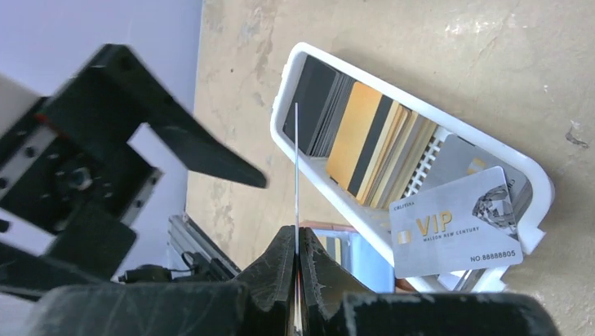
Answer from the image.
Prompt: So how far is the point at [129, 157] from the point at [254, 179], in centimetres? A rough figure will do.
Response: About 9 cm.

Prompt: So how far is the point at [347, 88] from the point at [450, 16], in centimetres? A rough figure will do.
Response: About 9 cm.

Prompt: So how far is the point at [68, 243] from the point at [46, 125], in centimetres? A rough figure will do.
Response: About 7 cm.

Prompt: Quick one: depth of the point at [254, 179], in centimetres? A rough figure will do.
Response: About 24 cm.

